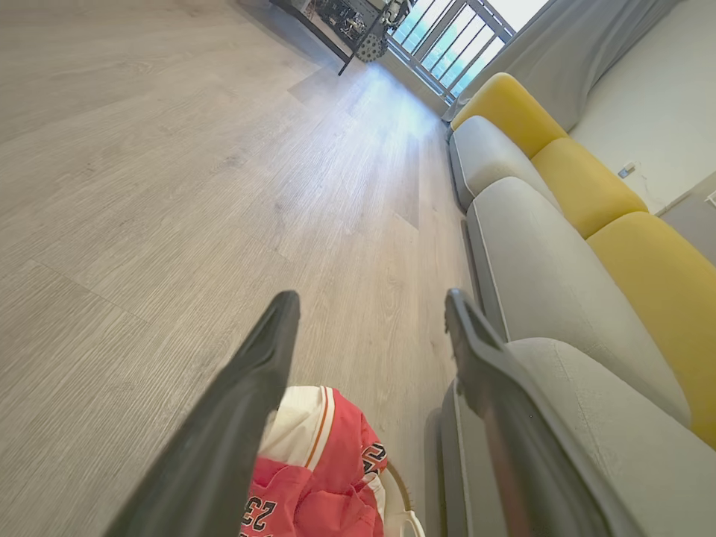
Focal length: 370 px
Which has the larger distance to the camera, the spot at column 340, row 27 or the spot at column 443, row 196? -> the spot at column 340, row 27
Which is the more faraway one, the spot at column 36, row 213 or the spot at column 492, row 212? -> the spot at column 492, row 212
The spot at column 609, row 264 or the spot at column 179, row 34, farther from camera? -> the spot at column 609, row 264
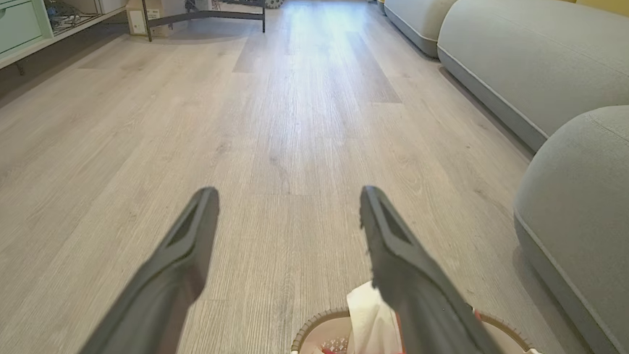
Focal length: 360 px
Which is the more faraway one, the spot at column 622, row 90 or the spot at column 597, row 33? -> the spot at column 597, row 33
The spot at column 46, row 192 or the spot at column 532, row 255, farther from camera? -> the spot at column 46, row 192
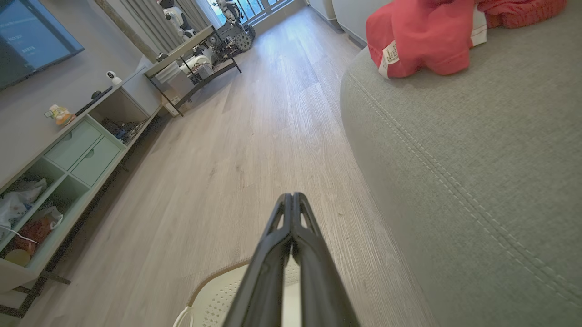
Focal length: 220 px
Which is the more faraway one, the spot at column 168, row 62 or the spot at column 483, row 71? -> the spot at column 168, row 62
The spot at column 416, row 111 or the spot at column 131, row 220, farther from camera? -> the spot at column 131, row 220
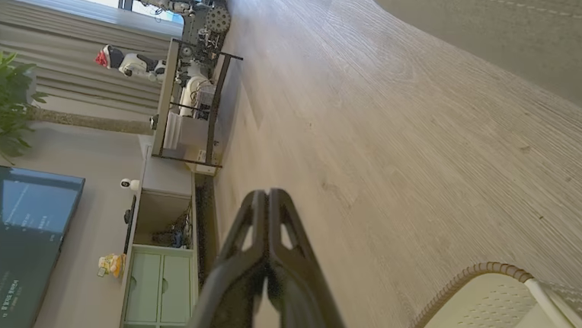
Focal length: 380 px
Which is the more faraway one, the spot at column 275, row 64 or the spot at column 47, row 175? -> the spot at column 47, row 175
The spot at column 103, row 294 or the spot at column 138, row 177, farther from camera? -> the spot at column 138, row 177
